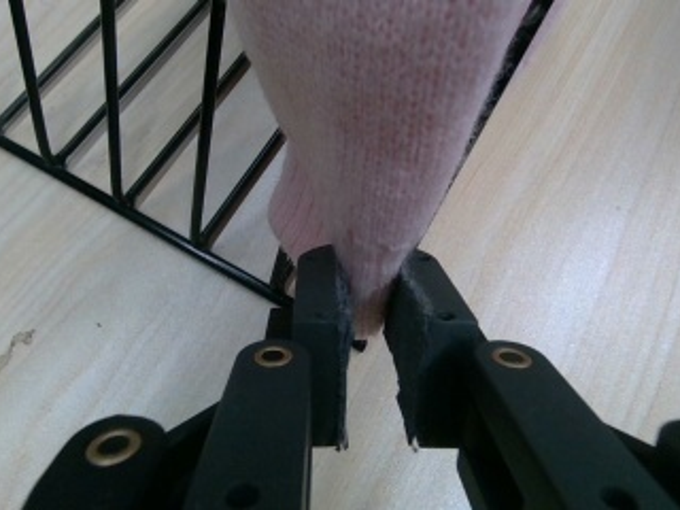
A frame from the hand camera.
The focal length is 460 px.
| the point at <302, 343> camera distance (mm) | 77 |
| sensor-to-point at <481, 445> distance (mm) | 71 |
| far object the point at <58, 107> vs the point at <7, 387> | point at <58, 107> |
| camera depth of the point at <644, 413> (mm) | 153 |
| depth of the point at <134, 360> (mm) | 148 |
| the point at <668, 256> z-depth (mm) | 173 |
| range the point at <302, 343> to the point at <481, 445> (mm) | 32 |
